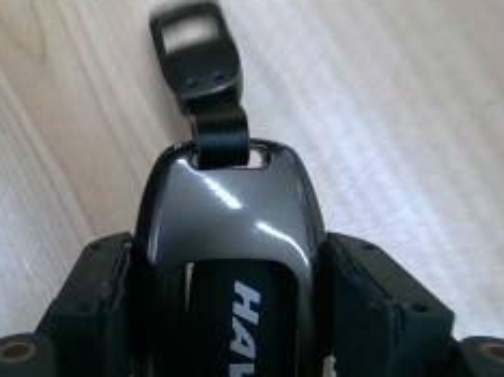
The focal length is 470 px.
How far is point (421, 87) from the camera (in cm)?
13.1
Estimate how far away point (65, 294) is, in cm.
7.6
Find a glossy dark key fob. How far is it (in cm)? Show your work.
Position in the image: (229, 345)
Opposite edges: (134, 319), (324, 319)
Apparent span = 324 - 134 = 190 px
Real span ≈ 3.6 cm
Depth = focal length * real span / apparent span = 470 * 3.6 / 190 = 8.9 cm
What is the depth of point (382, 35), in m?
0.13
